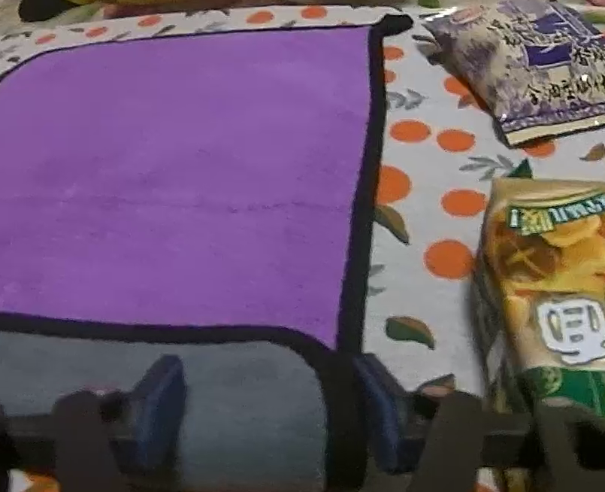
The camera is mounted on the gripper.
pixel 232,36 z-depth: 37.0cm.
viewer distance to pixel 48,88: 34.9cm.
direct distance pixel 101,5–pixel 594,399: 55.6cm.
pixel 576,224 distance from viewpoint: 16.0cm.
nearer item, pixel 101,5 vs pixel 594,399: Pixel 594,399.
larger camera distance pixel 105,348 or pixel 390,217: Pixel 390,217.
